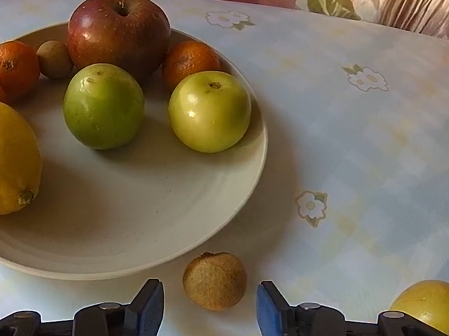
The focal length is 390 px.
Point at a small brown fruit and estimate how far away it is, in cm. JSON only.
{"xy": [214, 280], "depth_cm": 16.1}
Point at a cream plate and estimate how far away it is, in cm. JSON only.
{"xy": [122, 210], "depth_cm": 19.3}
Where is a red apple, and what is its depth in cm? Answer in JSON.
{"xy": [122, 29], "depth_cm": 20.1}
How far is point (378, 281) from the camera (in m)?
0.199
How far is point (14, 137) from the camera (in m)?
0.157
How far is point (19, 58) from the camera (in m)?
0.202
